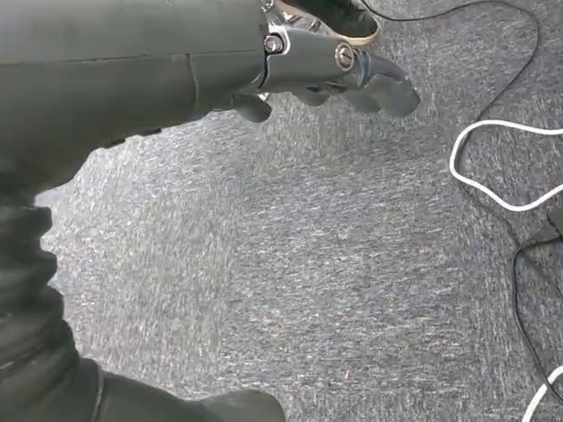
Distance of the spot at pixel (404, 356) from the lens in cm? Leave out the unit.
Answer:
52.0
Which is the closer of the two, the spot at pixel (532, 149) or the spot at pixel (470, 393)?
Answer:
spot at pixel (470, 393)
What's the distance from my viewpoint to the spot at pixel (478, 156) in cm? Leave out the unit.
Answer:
57.9
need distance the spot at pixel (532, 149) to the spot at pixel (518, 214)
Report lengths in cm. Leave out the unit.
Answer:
11.0
